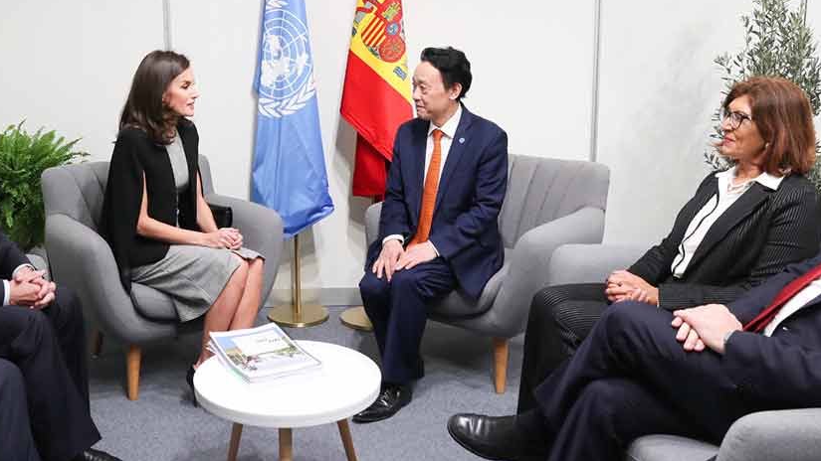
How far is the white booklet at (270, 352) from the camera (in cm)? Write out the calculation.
Opposite edges: (208, 344), (319, 363)
True size ≈ 36.0 cm
Size in the image = √((319 − 208)² + (363 − 344)²) = 113 px
Focal length ≈ 800 px
Depth = focal length × true size ÷ size in the image = 800 × 36.0 ÷ 113 = 254.9 cm
